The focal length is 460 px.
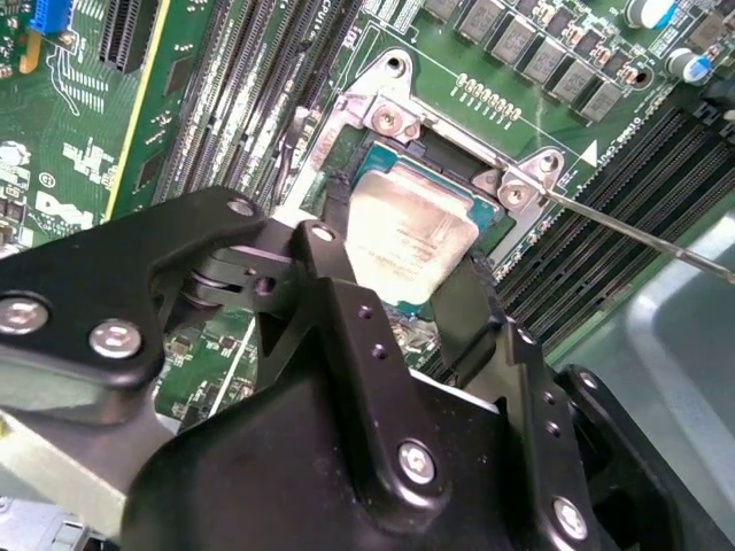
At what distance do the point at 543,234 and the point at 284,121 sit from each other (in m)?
0.094

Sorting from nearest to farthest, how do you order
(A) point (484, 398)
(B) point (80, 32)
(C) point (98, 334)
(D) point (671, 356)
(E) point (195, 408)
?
(C) point (98, 334)
(A) point (484, 398)
(B) point (80, 32)
(D) point (671, 356)
(E) point (195, 408)

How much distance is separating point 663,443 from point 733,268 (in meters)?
0.061

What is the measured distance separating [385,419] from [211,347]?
0.144m

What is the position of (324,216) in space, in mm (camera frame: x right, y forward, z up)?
(-11, 122, 15)

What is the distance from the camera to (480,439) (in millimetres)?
82

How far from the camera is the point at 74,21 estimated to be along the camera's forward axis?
12.3cm

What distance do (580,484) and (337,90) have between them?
11.3 cm

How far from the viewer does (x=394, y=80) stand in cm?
12.8

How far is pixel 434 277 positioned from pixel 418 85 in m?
0.061

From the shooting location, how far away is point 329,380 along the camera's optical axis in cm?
7.5

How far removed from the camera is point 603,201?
5.73 inches

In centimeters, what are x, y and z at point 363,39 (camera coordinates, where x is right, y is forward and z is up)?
(-0.1, 12.3, 6.3)

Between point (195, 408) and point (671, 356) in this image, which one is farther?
point (195, 408)

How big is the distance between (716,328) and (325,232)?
0.127 metres

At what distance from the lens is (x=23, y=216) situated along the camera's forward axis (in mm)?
158

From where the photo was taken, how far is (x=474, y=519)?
0.218 ft

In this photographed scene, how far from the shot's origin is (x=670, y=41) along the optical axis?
121 millimetres

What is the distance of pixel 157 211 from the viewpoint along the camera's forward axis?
8.9cm

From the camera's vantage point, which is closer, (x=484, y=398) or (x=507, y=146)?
(x=484, y=398)

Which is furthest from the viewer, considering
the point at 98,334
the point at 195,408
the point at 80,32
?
the point at 195,408

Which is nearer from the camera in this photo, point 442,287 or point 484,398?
point 484,398

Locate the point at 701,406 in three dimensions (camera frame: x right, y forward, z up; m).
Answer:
(0.100, 0.134, -0.040)
